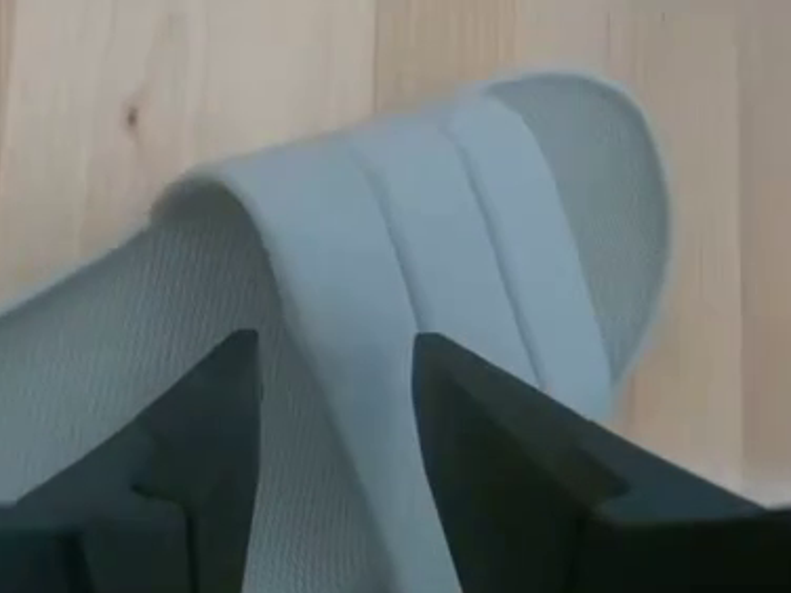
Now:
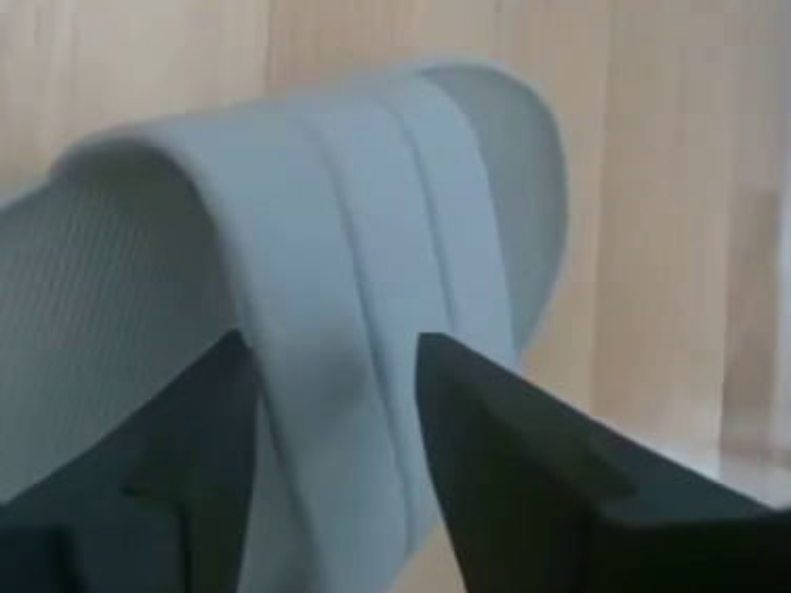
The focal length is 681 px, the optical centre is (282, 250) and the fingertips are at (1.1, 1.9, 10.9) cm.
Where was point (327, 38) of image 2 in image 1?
[432, 65]
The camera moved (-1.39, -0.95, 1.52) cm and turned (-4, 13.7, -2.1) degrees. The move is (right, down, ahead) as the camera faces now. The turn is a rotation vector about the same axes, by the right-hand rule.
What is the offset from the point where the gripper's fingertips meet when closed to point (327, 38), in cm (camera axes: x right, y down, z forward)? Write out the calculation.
Match in image 1: (432, 65)
Lens distortion: small
With the camera's turn undone = (432, 65) rotated by (4, -13.7, 2.1) degrees = (276, 21)
Parallax in x = 276 - 327 = -51 px
Pixels from centre = 276 - 282 = -6 px
Depth = (focal length × move right - pixels from centre × move ahead) / parallax = (681 × (-1.39) - (-6) × 1.52) / (-51) = (-946.59 - (-9.12)) / (-51) = -937.47 / (-51) = 18.4 cm
Right of the camera = (x - centre x) × depth / focal length = (327 - 282) × 18.4 / 681 = 1.2 cm
Down from the camera = (y - centre y) × depth / focal length = (38 - 250) × 18.4 / 681 = -5.7 cm
From the fingertips = (right, down, depth) - fingertips = (1.2, -5.7, 18.4) - (1.1, 1.9, 10.9) = (0.1, -7.6, 7.5) cm
Would the fingertips close on that exact spot? no
